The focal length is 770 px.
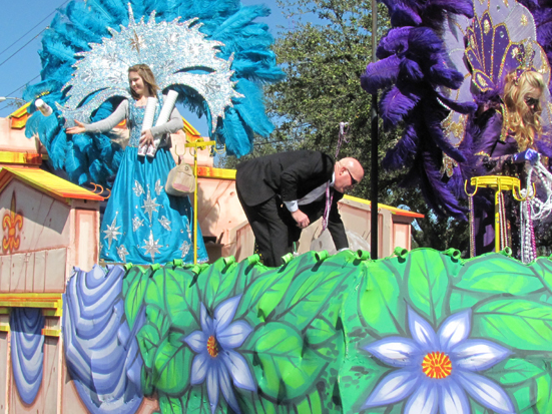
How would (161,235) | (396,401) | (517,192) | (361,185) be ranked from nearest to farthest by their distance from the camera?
1. (396,401)
2. (517,192)
3. (161,235)
4. (361,185)

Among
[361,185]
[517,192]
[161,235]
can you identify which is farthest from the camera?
[361,185]

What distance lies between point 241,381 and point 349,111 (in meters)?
11.8

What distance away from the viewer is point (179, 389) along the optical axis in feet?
14.2

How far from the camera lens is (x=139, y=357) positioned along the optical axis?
15.4ft

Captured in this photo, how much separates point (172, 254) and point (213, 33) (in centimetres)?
213

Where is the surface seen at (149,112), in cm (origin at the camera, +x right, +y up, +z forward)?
(-109, 81, 661)

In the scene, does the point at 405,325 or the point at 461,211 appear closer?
the point at 405,325

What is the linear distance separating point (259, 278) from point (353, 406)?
92 cm

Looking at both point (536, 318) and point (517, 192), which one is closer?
point (536, 318)

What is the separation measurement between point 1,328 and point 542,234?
458cm

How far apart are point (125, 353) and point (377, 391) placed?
2.22m

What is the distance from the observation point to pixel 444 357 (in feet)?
10.5

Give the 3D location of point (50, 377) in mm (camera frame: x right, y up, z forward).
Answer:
(-1699, -1284, 5769)

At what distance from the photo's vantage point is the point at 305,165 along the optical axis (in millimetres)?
5805

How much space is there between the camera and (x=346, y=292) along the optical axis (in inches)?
130

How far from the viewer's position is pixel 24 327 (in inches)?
245

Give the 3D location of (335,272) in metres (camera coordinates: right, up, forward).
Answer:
(0.26, -0.29, 3.44)

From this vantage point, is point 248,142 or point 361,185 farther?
point 361,185

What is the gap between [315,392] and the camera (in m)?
3.35

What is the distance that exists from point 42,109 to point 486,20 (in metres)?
3.92

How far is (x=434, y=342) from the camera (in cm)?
322

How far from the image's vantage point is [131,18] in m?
7.04
